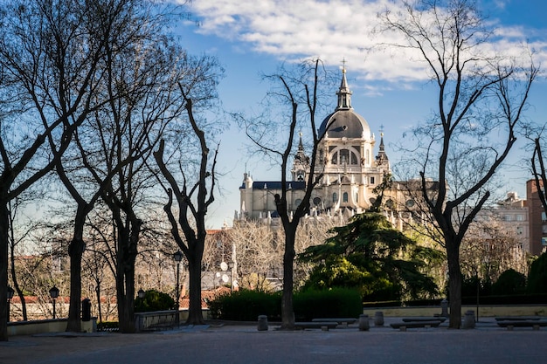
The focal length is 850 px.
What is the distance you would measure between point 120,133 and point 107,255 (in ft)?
123

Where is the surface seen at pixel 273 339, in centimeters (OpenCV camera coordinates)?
(-1, 355, 1914)

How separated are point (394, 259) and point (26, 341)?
29.4 meters

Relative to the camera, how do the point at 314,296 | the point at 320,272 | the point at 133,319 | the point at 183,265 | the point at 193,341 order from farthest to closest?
the point at 183,265 > the point at 320,272 > the point at 314,296 > the point at 133,319 > the point at 193,341

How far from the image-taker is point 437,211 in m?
25.2

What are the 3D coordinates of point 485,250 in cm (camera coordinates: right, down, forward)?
(1536, 500, 6150)

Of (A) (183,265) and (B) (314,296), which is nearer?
(B) (314,296)

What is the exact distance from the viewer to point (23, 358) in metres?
15.3

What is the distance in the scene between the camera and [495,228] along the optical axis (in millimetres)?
66375

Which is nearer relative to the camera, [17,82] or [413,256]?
[17,82]

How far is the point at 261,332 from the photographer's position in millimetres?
24500

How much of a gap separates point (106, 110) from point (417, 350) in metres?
13.2

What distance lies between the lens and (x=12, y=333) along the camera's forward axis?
74.7ft

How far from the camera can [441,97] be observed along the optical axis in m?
25.8

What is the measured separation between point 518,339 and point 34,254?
4397 centimetres

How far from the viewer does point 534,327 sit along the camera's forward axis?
23.5 m

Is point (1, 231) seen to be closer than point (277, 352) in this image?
No

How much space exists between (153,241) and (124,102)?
848 cm

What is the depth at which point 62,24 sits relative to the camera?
69.8ft

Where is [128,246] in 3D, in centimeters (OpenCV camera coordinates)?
(-467, 208, 2725)

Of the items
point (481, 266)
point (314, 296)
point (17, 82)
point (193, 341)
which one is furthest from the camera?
point (481, 266)

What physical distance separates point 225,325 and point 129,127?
966cm

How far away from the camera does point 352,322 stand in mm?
30375
